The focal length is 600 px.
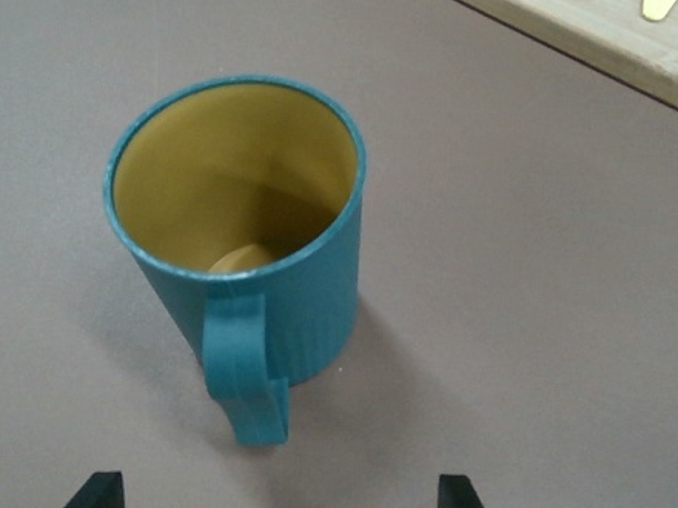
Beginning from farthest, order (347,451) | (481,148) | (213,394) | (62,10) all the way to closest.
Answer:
(62,10), (481,148), (347,451), (213,394)

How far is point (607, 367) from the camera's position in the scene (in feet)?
0.820

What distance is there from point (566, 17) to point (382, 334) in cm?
22.4

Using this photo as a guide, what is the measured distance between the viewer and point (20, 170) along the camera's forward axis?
1.056ft

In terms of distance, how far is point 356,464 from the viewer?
229mm

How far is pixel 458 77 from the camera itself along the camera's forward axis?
353mm

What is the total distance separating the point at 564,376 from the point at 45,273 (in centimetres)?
24.2

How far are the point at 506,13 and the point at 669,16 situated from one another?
0.090 m

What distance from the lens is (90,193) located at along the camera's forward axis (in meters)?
0.311

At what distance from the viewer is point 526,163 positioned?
31.4 cm

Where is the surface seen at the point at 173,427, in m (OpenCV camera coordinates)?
(-0.068, 0.071, 0.239)

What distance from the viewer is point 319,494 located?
223 mm

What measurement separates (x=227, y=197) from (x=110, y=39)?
20.1 cm

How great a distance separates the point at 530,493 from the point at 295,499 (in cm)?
8.9

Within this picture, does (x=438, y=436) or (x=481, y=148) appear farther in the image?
(x=481, y=148)

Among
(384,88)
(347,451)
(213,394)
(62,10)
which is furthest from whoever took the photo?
(62,10)

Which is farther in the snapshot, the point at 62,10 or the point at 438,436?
the point at 62,10

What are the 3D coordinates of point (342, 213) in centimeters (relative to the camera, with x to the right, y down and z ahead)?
(0.1, -1.2, 17.5)

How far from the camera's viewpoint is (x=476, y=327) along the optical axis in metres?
0.262

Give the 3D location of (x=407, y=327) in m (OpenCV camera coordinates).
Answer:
(0.030, 0.032, 0.263)

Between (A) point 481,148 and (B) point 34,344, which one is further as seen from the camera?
(A) point 481,148

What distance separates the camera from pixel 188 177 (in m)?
0.230
